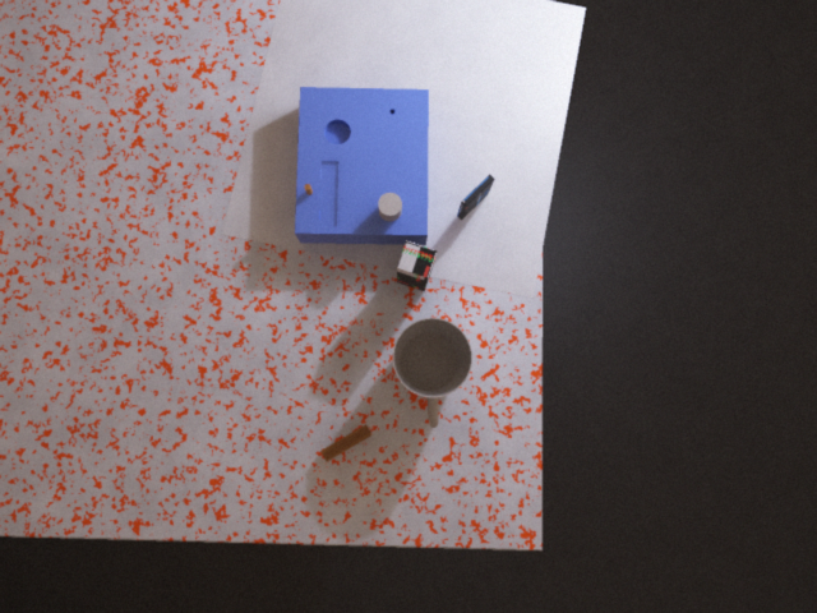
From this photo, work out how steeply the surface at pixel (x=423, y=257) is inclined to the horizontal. 0 deg.
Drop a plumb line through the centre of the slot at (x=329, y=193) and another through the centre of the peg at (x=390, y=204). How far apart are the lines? 78 mm.
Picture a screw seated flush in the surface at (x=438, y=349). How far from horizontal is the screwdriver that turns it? 90 deg.
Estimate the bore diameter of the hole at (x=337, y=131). 33 mm.
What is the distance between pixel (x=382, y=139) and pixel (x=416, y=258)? 170 mm.
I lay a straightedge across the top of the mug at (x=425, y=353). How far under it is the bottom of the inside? 84 mm.
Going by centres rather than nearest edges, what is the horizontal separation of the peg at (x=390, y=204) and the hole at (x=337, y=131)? 120 mm.
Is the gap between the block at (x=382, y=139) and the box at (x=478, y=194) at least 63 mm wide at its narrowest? No.
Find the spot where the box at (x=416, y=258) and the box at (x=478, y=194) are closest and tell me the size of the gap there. 72 mm.
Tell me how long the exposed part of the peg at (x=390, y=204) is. 27 mm.
